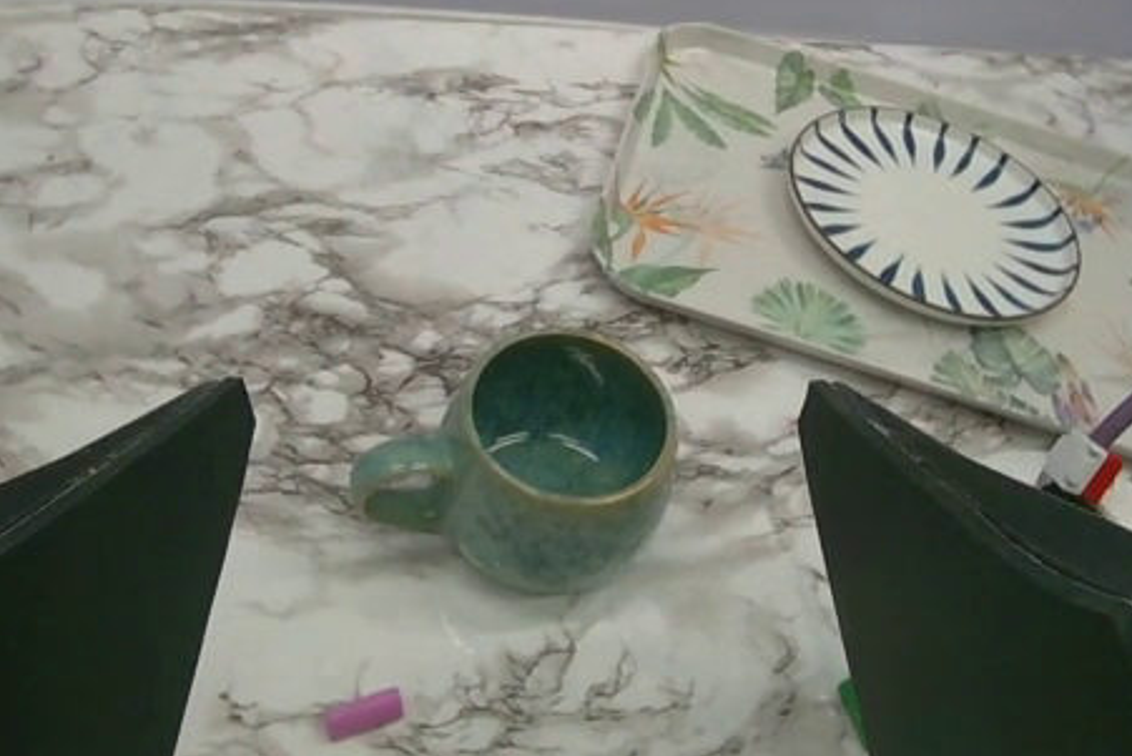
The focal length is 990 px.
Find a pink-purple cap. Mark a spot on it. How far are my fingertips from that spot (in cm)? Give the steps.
Where the fingertips would meet: pixel (524, 410), depth ≈ 14.9 cm
Pink-purple cap: pixel (357, 712), depth ≈ 39.1 cm
Forward = object depth - fingertip depth = 39.1 - 14.9 = 24.2 cm
Right of the fingertips ≈ -7.7 cm
Down from the fingertips ≈ 15.2 cm
Straight-line distance = sqrt(forward^2 + right^2 + down^2) = sqrt(24.2^2 + (-7.7)^2 + 15.2^2) = 29.6 cm
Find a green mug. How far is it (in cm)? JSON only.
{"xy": [558, 455], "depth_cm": 48.7}
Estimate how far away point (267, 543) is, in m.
0.439
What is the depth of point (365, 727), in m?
0.392
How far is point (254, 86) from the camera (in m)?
0.647
